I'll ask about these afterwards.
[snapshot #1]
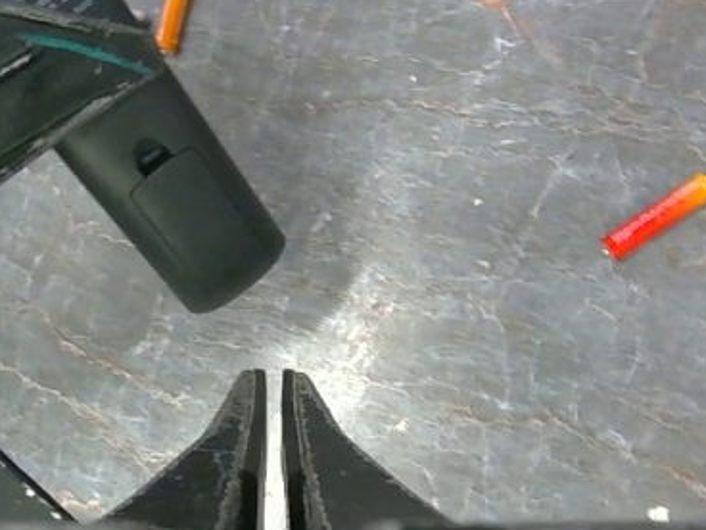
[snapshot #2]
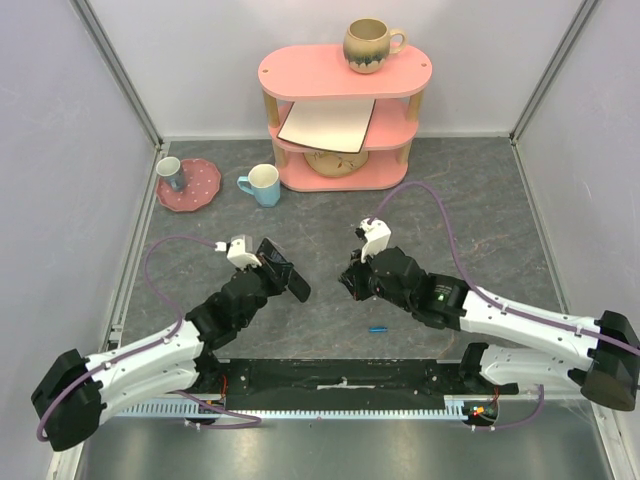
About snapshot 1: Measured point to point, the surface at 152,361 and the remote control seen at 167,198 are 118 millimetres apart.
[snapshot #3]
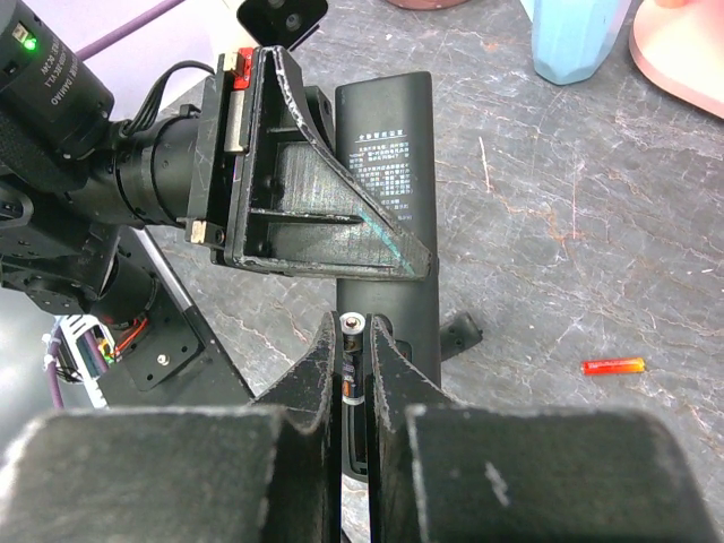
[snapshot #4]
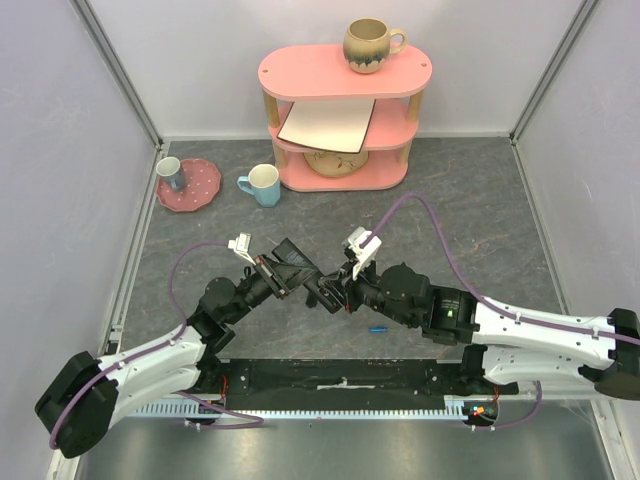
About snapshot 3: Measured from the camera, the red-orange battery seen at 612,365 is 333 millimetres away.
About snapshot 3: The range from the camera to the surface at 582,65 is 428 millimetres.
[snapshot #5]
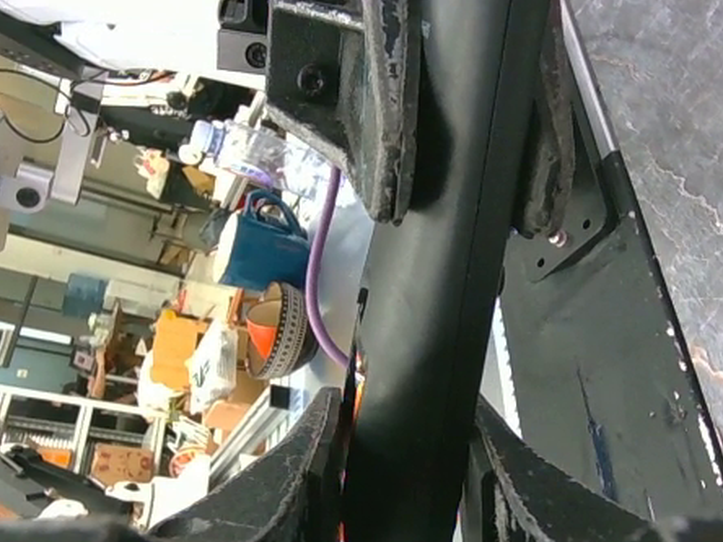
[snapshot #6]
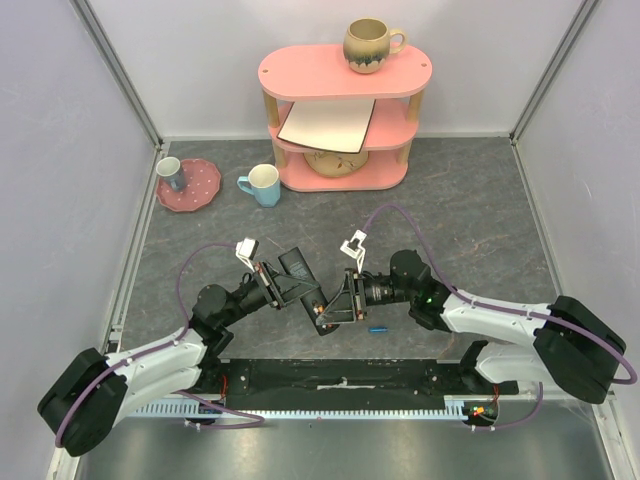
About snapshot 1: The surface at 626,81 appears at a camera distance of 309 millimetres.
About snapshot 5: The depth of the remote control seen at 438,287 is 94 millimetres.
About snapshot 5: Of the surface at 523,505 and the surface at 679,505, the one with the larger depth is the surface at 679,505.
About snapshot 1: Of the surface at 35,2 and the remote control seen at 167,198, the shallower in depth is the surface at 35,2.
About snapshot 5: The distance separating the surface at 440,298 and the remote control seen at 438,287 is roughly 2 millimetres.
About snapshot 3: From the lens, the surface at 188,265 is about 467 millimetres away.
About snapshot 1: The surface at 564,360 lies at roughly 294 millimetres from the camera.
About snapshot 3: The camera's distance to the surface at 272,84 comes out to 196 millimetres.
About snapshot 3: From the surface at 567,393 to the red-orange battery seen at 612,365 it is 39 millimetres.
